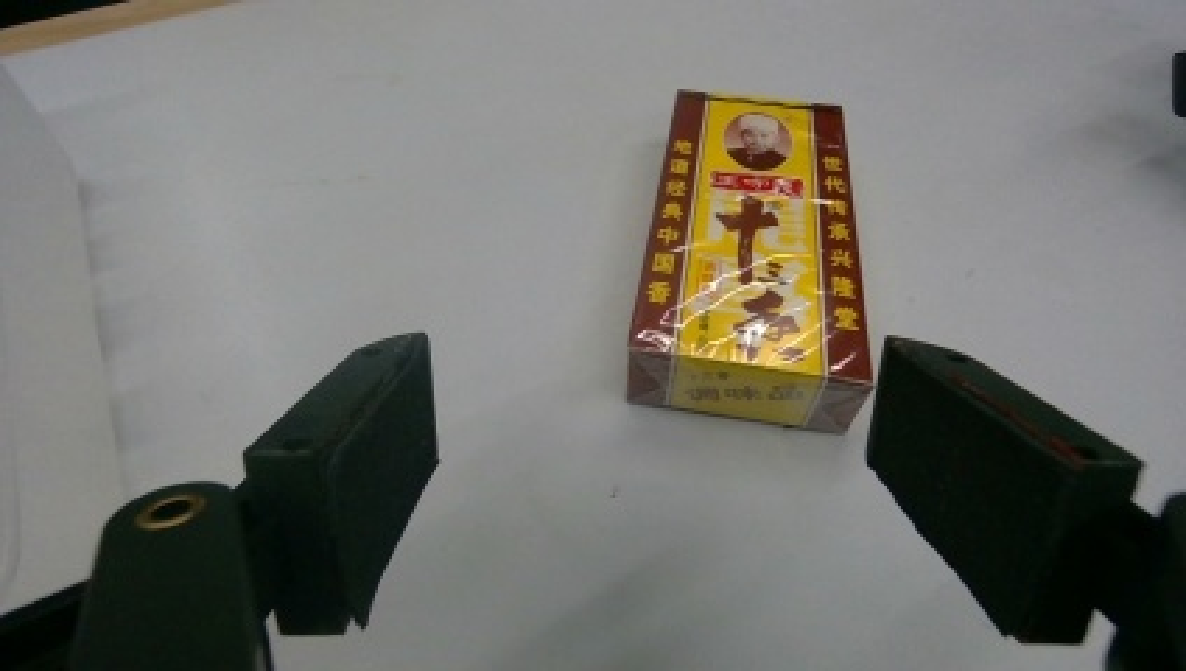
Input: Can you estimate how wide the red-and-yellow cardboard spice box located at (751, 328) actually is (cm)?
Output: 5.6
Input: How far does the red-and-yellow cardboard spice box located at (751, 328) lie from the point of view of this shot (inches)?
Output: 5.9
